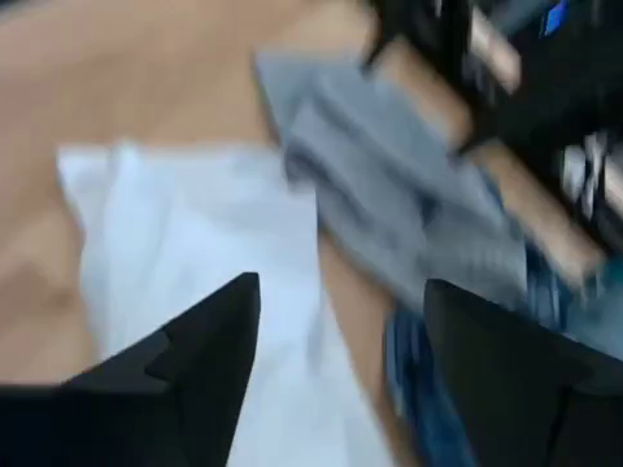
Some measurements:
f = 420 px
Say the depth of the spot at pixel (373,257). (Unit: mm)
277 mm.
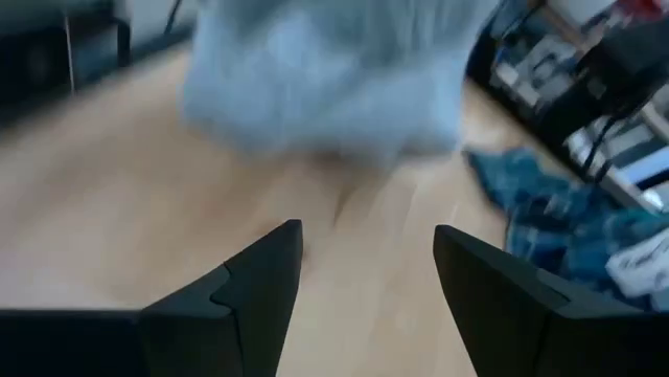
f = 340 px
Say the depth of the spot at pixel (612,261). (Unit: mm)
234 mm.
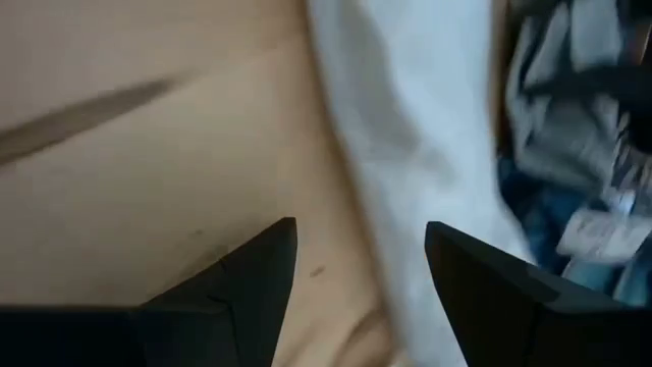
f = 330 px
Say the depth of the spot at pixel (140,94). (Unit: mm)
73 mm.
